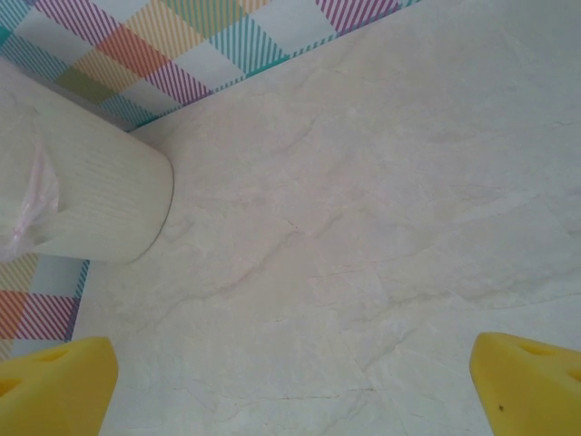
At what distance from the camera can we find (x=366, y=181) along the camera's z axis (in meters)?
0.39

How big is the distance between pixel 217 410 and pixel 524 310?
1.127 feet

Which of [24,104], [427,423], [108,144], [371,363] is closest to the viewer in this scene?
[427,423]

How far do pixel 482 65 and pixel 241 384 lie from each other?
42.3cm

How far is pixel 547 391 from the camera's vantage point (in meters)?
0.07

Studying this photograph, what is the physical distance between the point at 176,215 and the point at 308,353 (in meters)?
0.33

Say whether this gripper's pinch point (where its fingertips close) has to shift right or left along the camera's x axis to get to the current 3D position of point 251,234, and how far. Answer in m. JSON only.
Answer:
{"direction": "left", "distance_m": 0.047}

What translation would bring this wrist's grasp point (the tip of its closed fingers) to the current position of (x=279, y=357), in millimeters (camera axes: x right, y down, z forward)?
(-9, 117, 299)

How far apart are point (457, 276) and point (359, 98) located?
23.5cm

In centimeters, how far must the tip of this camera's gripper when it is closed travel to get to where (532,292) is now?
25.9

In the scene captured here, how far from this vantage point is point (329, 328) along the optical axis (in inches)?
14.38

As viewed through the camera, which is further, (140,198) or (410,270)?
(140,198)

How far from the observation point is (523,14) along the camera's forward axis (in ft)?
1.09

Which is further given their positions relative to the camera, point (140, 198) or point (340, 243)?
point (140, 198)

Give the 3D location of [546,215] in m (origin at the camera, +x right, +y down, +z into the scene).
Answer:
(0.205, -0.003, 0.278)

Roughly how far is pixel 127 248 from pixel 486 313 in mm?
517

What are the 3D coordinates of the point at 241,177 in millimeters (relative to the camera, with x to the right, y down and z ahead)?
(-64, -60, 514)

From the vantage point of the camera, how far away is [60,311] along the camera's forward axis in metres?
0.74

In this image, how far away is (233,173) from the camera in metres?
0.53

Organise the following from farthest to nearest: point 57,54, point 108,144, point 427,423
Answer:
point 57,54
point 108,144
point 427,423

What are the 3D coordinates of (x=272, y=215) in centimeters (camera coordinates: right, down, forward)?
(-1.7, -0.4, 45.7)

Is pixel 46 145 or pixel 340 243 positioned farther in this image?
pixel 46 145

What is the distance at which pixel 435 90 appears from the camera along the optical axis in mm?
367

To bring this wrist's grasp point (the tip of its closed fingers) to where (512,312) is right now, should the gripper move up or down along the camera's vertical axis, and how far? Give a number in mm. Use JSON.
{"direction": "down", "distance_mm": 37}

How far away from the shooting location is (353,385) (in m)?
0.33

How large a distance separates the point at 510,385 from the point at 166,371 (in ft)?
1.65

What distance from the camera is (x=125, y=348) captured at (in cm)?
57.1
